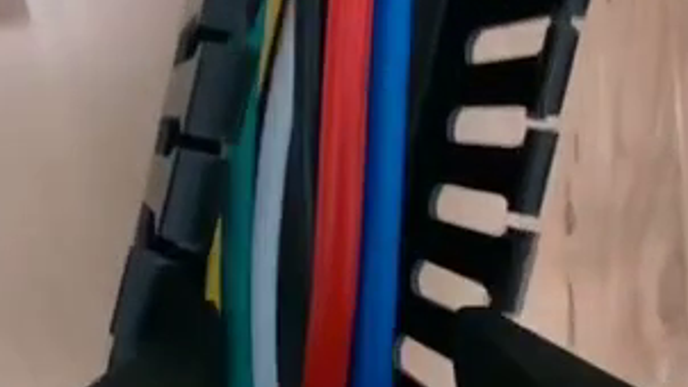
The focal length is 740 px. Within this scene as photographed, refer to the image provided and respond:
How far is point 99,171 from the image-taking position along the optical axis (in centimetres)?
13.3

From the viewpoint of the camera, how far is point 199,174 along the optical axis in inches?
3.72

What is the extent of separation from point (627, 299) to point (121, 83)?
0.122 metres

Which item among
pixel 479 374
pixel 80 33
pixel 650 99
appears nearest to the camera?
pixel 479 374

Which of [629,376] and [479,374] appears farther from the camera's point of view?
[629,376]

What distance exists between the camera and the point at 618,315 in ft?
0.570

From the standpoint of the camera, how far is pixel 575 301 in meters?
0.169

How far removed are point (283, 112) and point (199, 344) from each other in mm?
33

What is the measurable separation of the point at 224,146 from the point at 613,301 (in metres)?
0.114

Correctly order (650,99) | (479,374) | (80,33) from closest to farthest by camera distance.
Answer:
(479,374) → (80,33) → (650,99)

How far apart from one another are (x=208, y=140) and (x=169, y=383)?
1.32 inches

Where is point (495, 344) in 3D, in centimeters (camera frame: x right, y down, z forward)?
(1.9, 1.9, 9.3)

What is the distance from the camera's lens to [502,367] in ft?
0.298

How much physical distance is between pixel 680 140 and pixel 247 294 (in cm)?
12.0

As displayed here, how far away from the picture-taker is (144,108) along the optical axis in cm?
13.4

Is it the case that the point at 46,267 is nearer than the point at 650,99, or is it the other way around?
the point at 46,267

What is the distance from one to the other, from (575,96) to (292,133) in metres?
0.087

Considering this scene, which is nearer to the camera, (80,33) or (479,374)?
(479,374)

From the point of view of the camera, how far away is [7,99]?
0.414ft

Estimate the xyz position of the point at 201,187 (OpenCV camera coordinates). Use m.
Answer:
(-0.019, -0.001, 0.095)

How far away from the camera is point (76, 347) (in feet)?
0.439

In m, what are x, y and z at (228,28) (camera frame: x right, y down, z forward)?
(-0.015, -0.021, 0.096)

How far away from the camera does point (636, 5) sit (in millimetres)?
167
